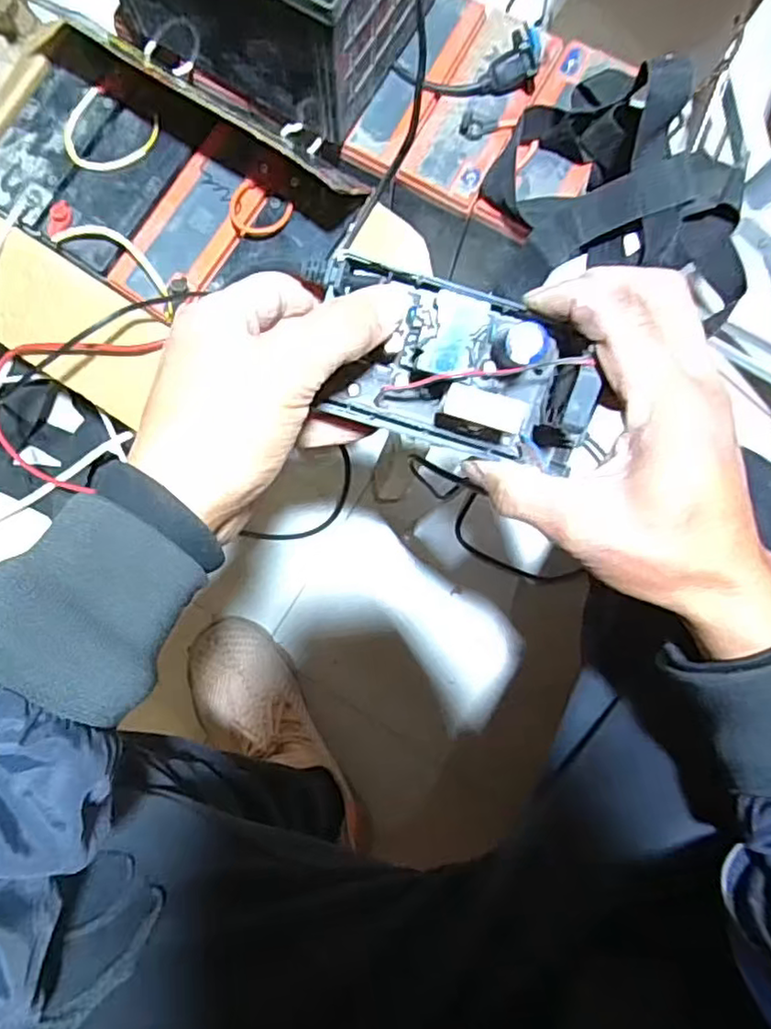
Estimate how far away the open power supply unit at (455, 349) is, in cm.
29.5
